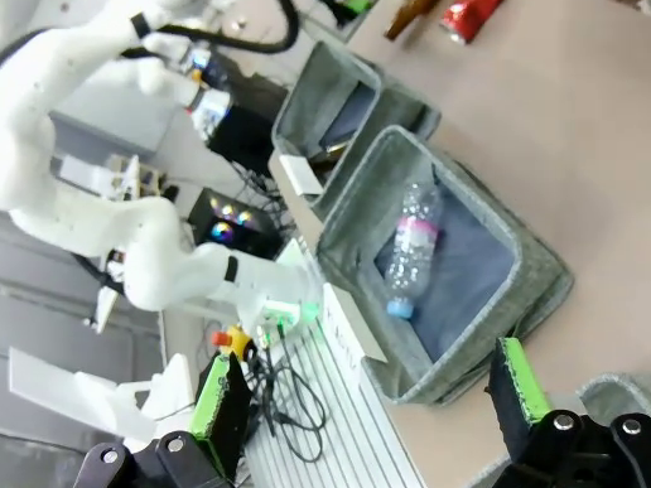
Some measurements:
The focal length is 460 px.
Query: How far away does the spot at pixel (558, 332) sit from the point where this was shot in m?
Result: 0.445 m
Query: Which is nearer in depth, the spot at pixel (437, 483) or the spot at pixel (326, 383)?
Result: the spot at pixel (437, 483)
Query: In this picture, how far from the camera is the spot at pixel (522, 196) in m?
Result: 0.551 m
Query: Assess if the spot at pixel (491, 40) is at a larger distance from the camera than the spot at pixel (522, 275).
Result: yep
Query: is the spot at pixel (492, 68) closer than 0.4 m to the camera
Result: nope
Query: If I drew a straight line from the spot at pixel (492, 68) to the spot at pixel (326, 383), how long would it be in m?
Result: 0.605 m
